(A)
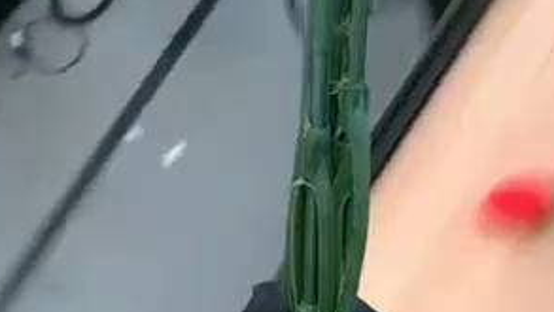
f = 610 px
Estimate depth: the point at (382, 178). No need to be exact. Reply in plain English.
0.5 m or so.
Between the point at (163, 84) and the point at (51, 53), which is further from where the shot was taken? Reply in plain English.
That's the point at (51, 53).
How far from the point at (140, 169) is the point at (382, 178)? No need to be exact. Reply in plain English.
Roughly 1.4 m.
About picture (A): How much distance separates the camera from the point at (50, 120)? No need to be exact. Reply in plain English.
Depth: 2.0 m.
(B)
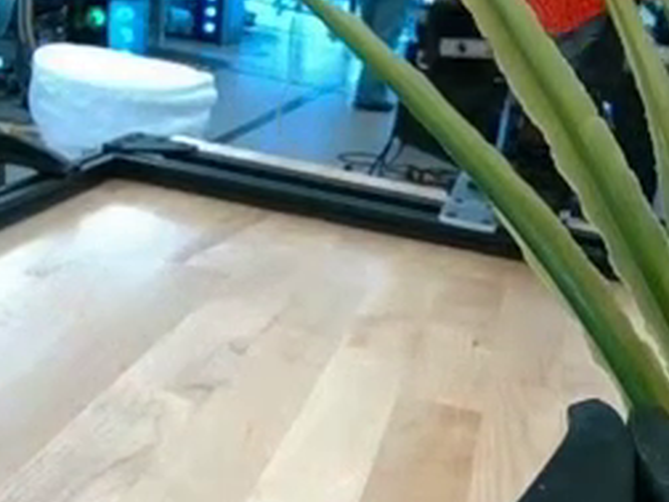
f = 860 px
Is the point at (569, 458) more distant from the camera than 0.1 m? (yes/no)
No.
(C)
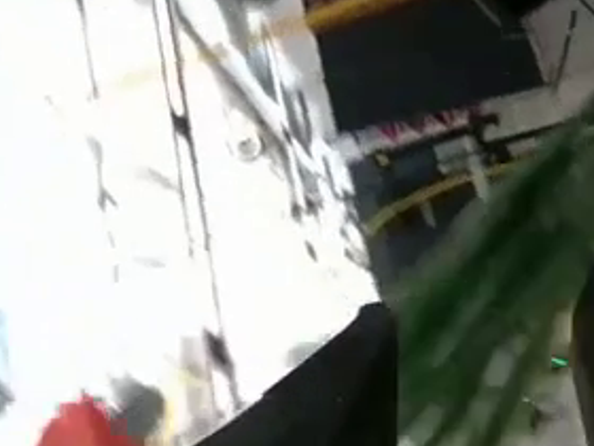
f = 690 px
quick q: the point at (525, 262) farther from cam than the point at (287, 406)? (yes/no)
Yes.
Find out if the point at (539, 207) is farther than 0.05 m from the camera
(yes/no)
Yes.
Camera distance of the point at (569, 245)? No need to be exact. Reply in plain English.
The depth is 0.1 m.
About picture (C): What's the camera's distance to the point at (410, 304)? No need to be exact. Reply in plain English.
About 0.1 m.
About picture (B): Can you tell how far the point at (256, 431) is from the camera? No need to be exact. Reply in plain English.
Maybe 0.5 m.
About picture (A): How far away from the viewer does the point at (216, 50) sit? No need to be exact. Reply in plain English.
1.9 m from the camera.
